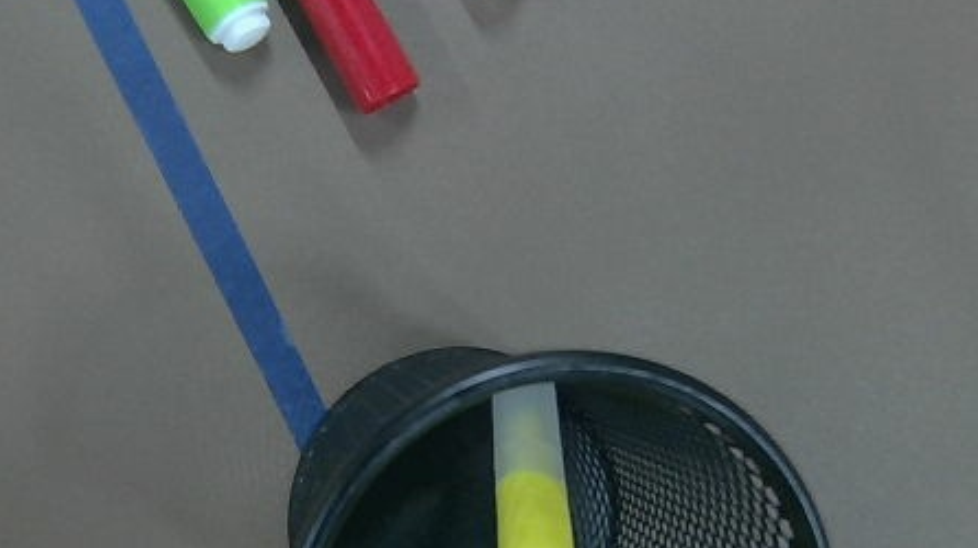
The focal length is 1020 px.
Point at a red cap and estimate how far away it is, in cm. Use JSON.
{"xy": [349, 25], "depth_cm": 22.7}
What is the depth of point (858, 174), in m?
0.27
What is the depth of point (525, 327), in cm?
25.0
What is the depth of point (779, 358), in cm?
26.4
